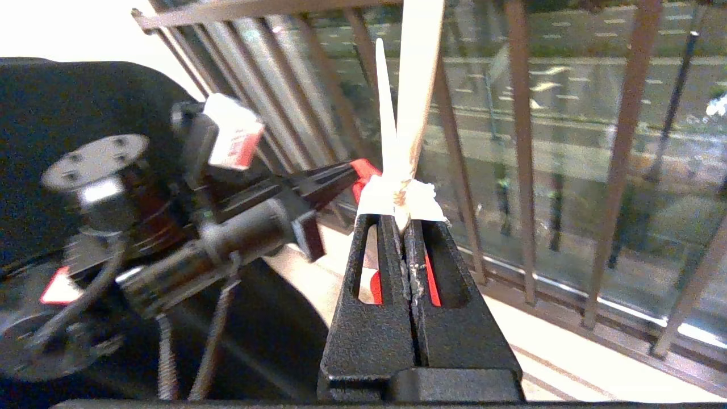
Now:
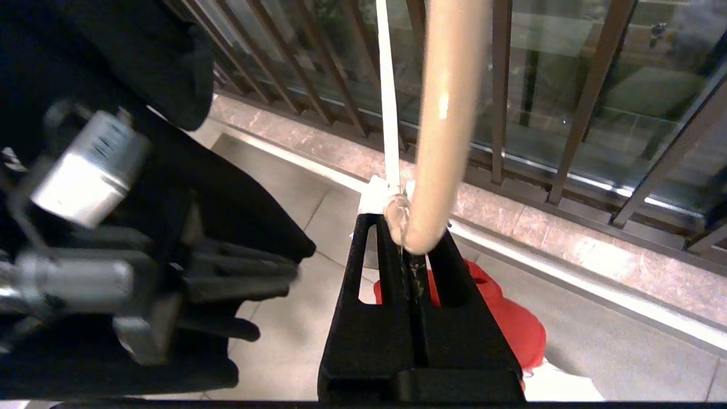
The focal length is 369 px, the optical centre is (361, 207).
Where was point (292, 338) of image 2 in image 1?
out of view
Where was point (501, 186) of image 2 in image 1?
[535, 307]
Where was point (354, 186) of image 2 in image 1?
hidden
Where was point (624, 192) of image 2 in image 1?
[661, 322]
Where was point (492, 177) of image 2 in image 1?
[526, 298]
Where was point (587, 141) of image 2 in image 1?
[616, 268]
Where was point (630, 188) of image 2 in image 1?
[665, 318]
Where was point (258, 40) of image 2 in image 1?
[319, 162]
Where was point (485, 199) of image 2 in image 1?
[519, 318]
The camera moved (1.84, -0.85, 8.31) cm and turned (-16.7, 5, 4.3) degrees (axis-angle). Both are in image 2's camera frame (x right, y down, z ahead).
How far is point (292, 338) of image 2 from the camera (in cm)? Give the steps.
Same point in image 1: out of view, so can't triangulate
Depth ≈ 125.0 cm
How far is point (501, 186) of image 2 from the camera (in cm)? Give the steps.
Same point in image 1: (535, 307)
Lens distortion: small
Without the rotation = (535, 307) rotated by (16.7, -5, -4.3) degrees = (495, 184)
Shift in x = 495 − 501 = -6 px, too small to triangulate
Depth ≈ 81.9 cm
